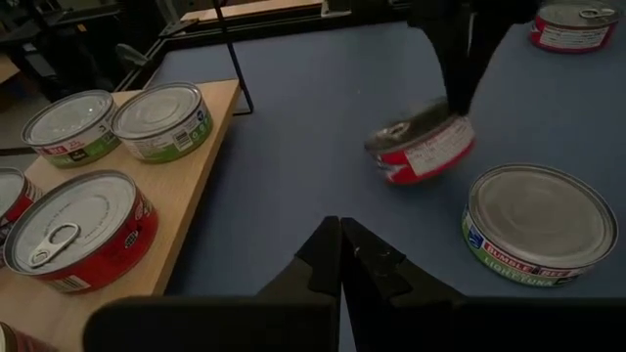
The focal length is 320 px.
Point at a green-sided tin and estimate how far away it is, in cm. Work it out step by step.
Position in the image: (161, 121)
Edge pixels: (124, 143), (204, 103)
Size in pixels = √((204 − 124)² + (143 − 103)²) = 89 px
Physical size ≈ 7.6 cm
Depth = focal length × physical size / size in pixels = 320 × 7.6 / 89 = 27.3 cm
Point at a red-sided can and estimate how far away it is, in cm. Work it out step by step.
Position in the image: (423, 145)
Edge pixels: (378, 167), (468, 121)
Size in pixels = √((468 − 378)² + (167 − 121)²) = 101 px
Physical size ≈ 7.4 cm
Depth = focal length × physical size / size in pixels = 320 × 7.4 / 101 = 23.4 cm
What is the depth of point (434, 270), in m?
0.23
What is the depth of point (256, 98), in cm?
41.8
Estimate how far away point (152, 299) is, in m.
0.04
